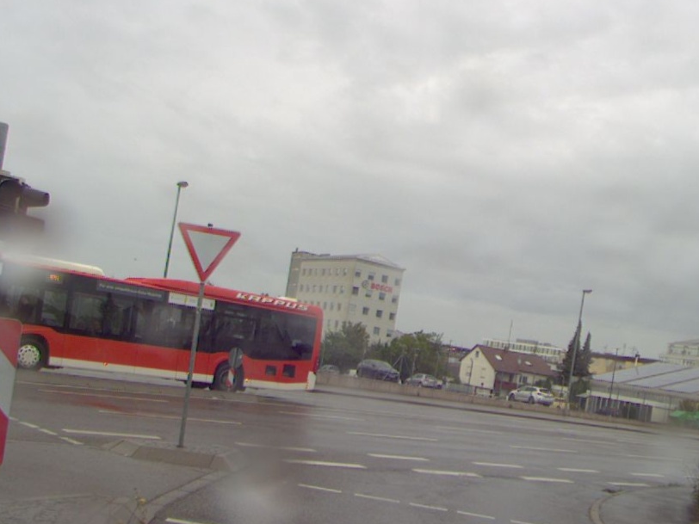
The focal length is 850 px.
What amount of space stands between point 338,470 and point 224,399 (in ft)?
37.8

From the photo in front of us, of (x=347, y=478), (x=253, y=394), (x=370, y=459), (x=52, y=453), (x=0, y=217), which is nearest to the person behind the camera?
(x=0, y=217)

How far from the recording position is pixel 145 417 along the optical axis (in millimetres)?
4554

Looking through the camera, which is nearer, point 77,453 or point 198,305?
point 77,453

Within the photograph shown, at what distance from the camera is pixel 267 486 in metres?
10.1

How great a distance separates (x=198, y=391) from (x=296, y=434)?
6.88 meters

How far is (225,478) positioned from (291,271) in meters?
2.91

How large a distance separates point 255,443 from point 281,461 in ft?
6.08

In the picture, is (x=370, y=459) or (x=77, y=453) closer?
(x=77, y=453)

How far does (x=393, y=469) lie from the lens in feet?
47.8

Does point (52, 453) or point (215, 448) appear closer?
point (52, 453)

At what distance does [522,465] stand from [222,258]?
10902 millimetres

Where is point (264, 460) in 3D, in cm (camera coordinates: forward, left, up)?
(1267, 126, -288)

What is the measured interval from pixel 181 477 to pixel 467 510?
3804mm

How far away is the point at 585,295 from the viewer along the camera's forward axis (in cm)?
5349

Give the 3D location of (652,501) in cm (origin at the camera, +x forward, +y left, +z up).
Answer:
(1579, -590, -446)

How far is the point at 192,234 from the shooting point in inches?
453

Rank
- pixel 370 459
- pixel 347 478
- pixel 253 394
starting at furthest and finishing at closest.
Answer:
pixel 253 394
pixel 370 459
pixel 347 478

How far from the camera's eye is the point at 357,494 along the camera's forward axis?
10.9 m

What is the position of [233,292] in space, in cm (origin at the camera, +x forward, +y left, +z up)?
(2702, 360, -99)

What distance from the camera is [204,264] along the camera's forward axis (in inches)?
453

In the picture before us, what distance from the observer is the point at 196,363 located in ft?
85.7

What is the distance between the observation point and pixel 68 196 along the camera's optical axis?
455cm
